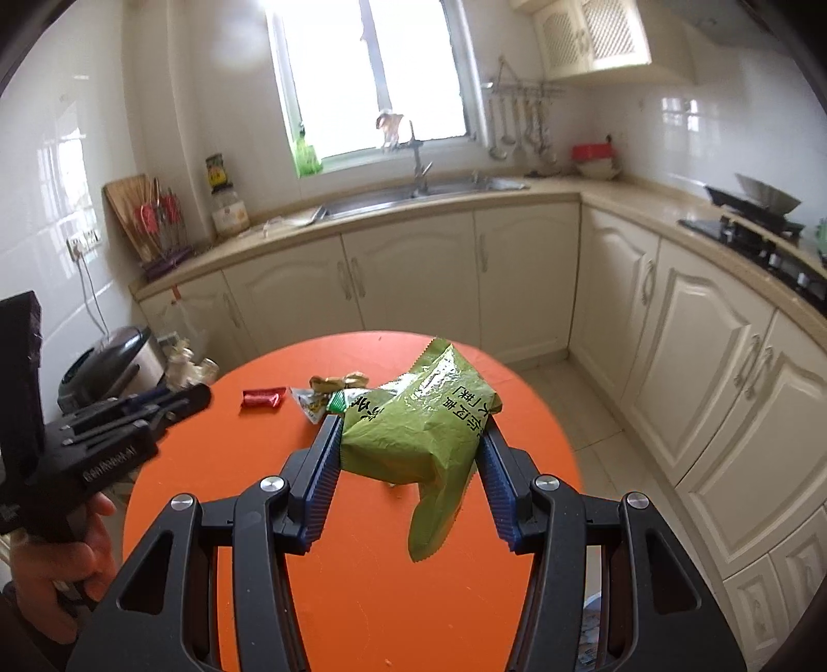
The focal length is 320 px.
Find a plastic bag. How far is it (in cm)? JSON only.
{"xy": [417, 428], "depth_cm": 10.6}
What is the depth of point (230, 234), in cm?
111.1
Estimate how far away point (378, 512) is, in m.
0.244
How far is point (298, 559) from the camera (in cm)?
21.1
